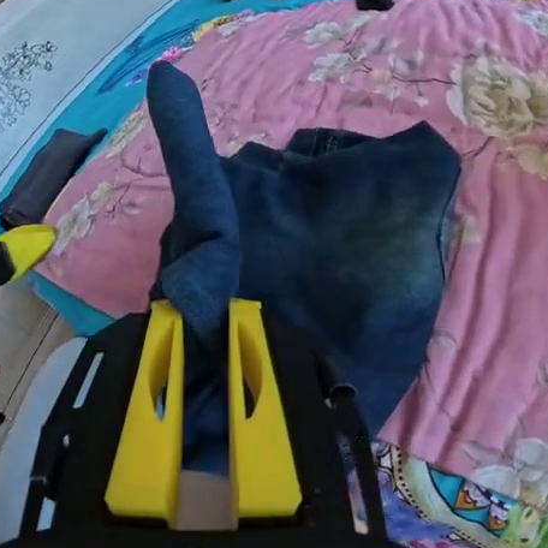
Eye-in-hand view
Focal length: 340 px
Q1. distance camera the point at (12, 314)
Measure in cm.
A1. Approximately 121.1 cm

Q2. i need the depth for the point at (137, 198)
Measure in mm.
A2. Approximately 535 mm

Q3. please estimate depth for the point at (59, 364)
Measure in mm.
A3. Approximately 432 mm

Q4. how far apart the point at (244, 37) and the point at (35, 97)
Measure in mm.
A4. Approximately 856 mm

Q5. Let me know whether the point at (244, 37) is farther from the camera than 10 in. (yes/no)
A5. Yes

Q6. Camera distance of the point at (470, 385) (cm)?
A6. Approximately 24.5 cm

